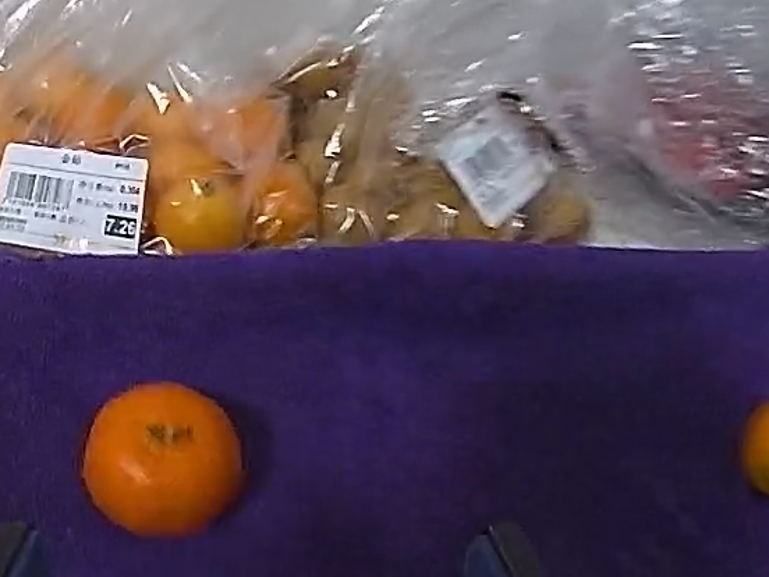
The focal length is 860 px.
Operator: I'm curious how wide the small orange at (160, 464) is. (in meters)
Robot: 0.042
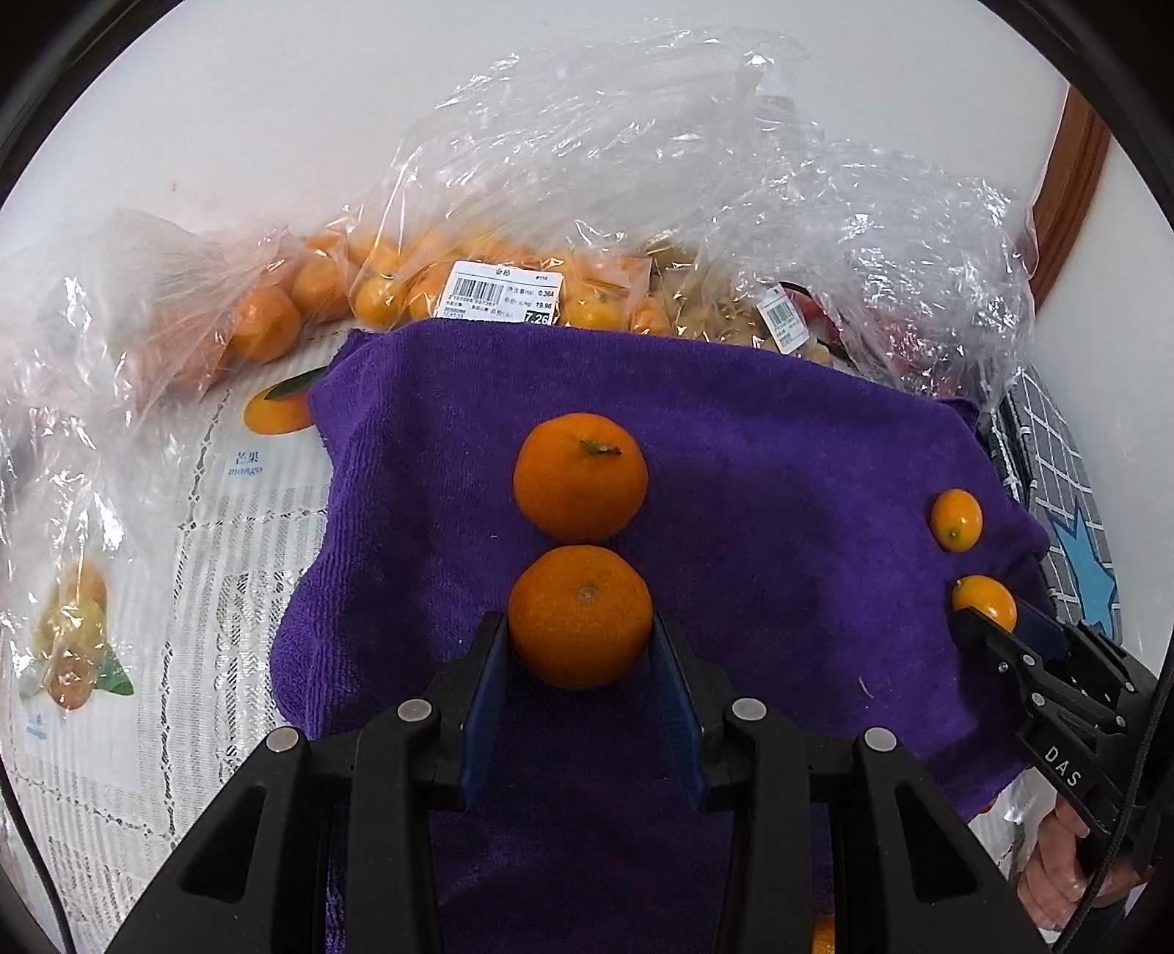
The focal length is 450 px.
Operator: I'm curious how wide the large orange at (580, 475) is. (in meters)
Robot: 0.041
